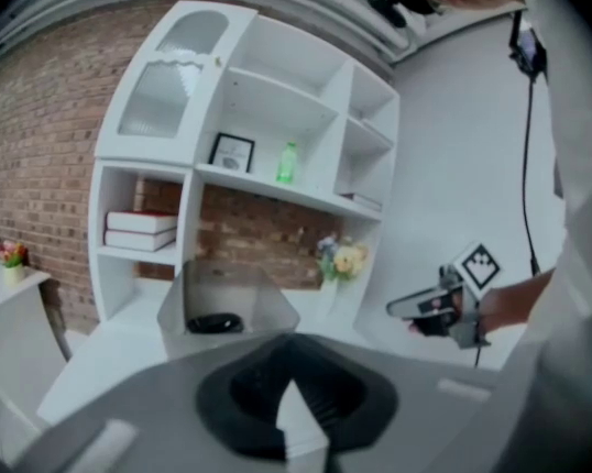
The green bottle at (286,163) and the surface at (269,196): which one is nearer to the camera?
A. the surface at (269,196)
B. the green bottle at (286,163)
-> B. the green bottle at (286,163)
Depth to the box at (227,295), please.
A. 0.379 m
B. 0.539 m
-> B. 0.539 m
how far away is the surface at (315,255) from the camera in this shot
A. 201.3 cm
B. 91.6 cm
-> B. 91.6 cm
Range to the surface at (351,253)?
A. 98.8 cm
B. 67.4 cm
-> B. 67.4 cm
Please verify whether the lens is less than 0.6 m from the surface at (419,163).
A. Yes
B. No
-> B. No
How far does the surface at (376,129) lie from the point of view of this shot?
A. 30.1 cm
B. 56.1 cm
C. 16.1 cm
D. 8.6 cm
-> B. 56.1 cm
